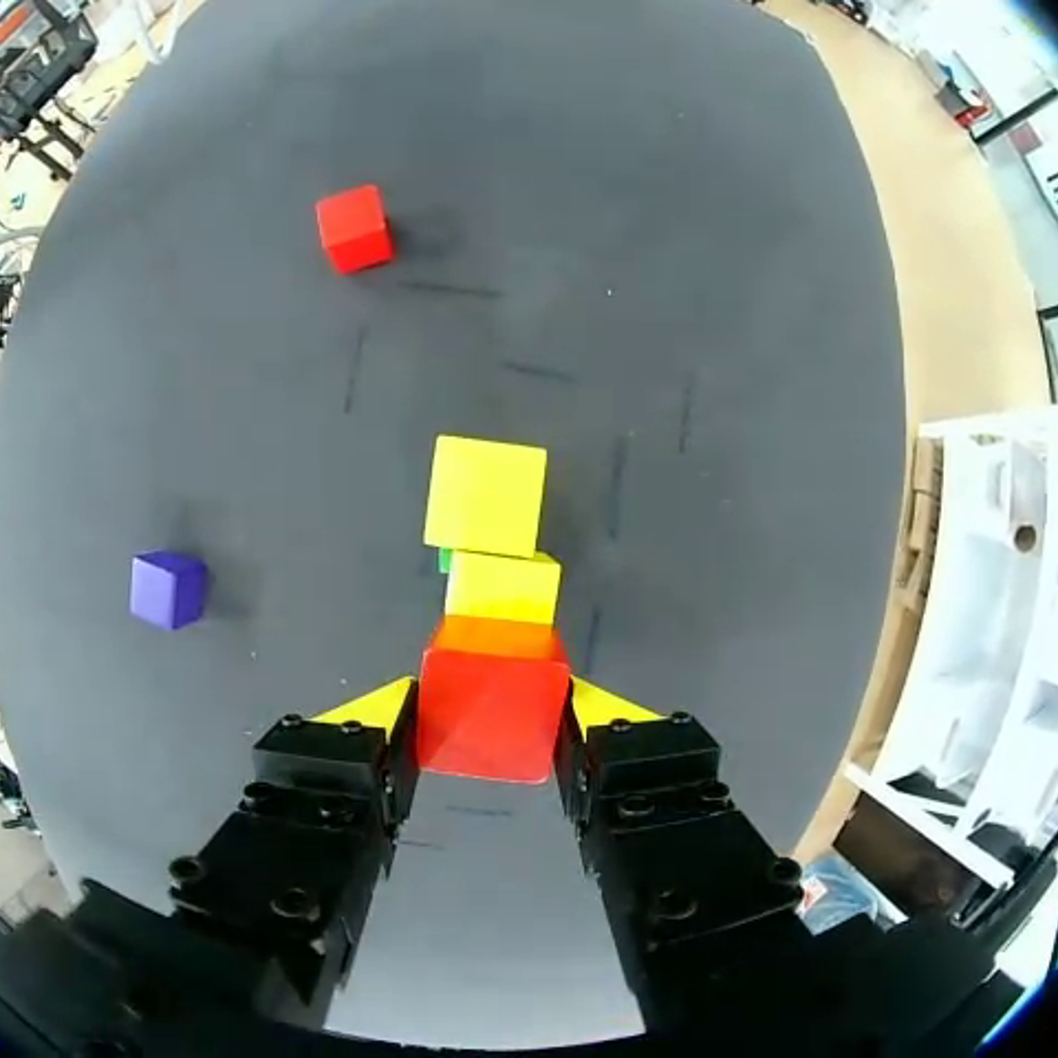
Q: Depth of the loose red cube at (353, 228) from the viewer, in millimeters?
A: Roughly 175 millimeters from the viewpoint.
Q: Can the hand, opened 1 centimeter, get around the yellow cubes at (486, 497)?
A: No.
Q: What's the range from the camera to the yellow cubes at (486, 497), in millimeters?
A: Maybe 124 millimeters.
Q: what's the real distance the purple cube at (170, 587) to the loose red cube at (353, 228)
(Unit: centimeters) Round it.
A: 19 centimeters or so.
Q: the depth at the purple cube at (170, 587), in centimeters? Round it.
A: Looks like 17 centimeters.
